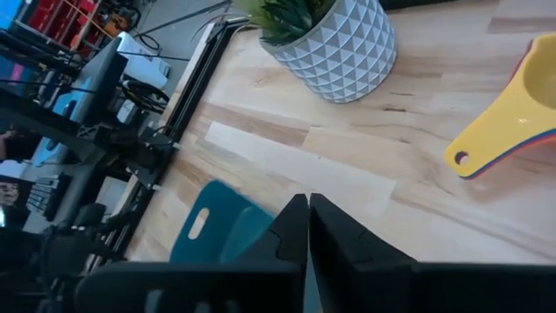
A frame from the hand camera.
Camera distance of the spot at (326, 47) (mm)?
Approx. 297 mm.
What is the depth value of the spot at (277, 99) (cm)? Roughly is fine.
Approx. 49 cm.
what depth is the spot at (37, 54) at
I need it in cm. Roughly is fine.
Approx. 112 cm.
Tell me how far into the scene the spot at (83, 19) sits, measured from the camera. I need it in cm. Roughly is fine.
Approx. 516 cm.
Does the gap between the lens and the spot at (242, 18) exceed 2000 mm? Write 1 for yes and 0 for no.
0
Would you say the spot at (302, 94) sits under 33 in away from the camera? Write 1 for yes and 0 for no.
1
